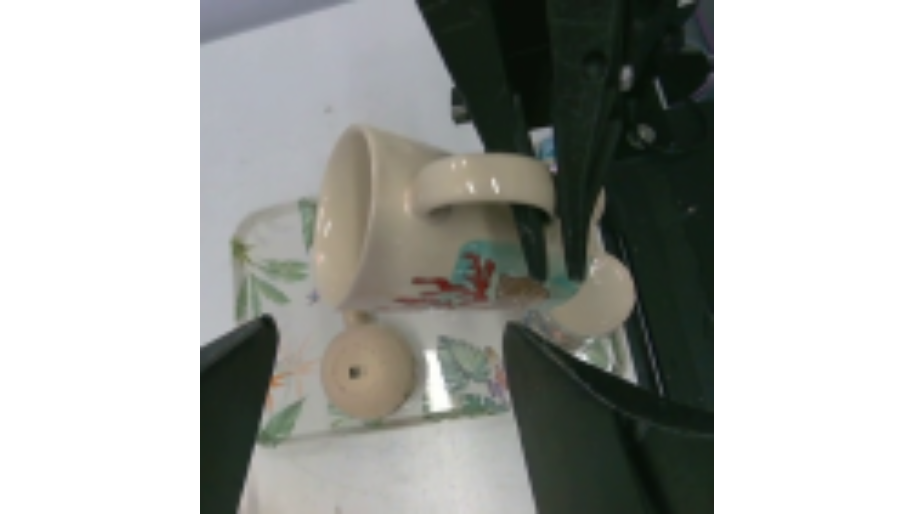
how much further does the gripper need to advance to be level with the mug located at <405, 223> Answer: 5.3 cm
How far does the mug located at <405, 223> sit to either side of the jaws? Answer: right by 0.5 cm
